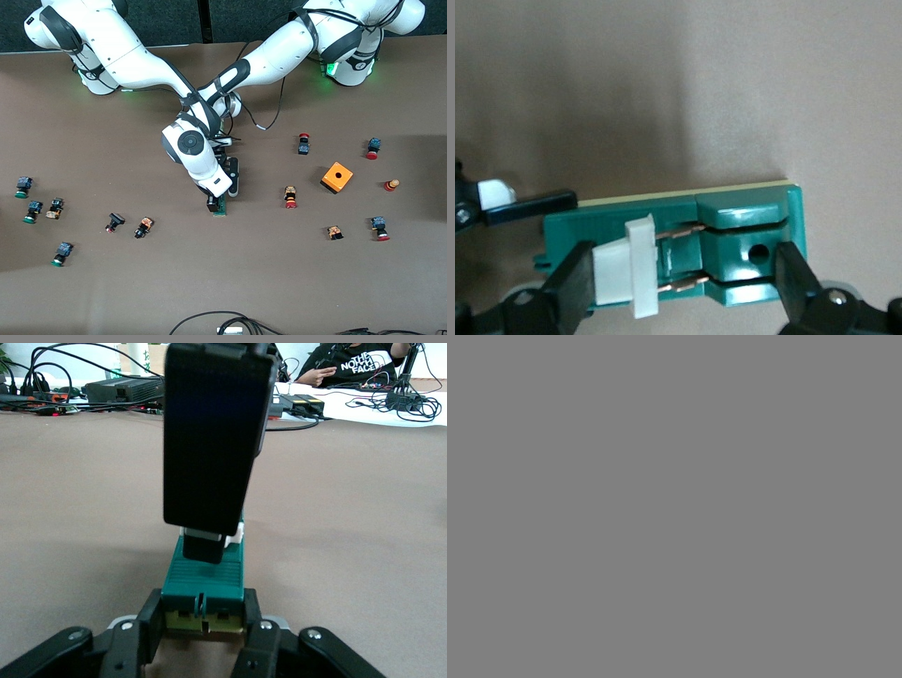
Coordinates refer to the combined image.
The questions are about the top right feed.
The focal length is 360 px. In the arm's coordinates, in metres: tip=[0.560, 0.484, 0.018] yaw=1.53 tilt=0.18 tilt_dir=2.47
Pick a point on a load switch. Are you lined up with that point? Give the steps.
Load switch: at (745, 252)
Spot straight below the gripper: (685, 259)
Error right in the picture: about 0.024 m
Error up in the picture: about 0.007 m
Picture right, in the arm's axes = (cos(yaw), sin(yaw)) = (cos(1.53), sin(1.53)) = (0.041, 0.999)
Picture up, in the arm's axes = (-sin(yaw), cos(yaw)) = (-0.999, 0.041)
Move = error right * picture right + error up * picture up = 0.024 * (0.041, 0.999) + 0.007 * (-0.999, 0.041) = (-0.006, 0.024) m
Target = tip + move = (0.560, 0.484) + (-0.006, 0.024) = (0.554, 0.508) m
Length of the move = sqrt((-0.006)^2 + 0.024^2) = 0.025 m
Lined up (within 0.02 m)? 0.025 >= 0.02, so no
